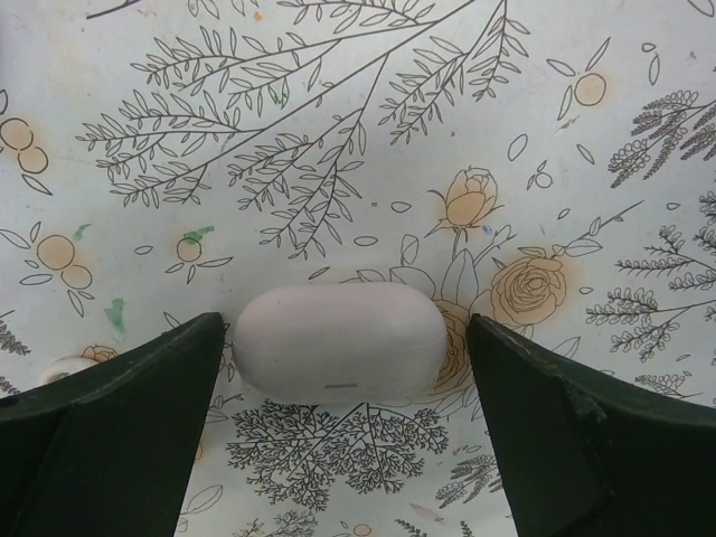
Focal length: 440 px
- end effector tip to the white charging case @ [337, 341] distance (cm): 2.0
